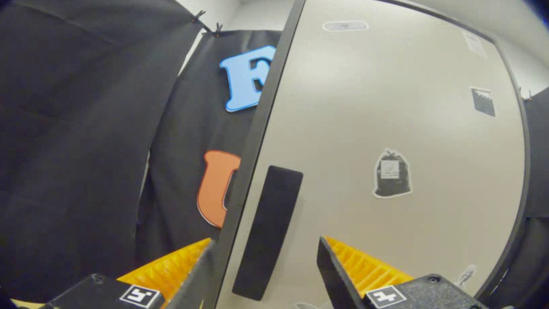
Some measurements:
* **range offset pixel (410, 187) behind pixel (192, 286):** 9 cm
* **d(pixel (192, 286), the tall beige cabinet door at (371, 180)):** 17 cm
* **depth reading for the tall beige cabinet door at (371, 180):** 18 cm
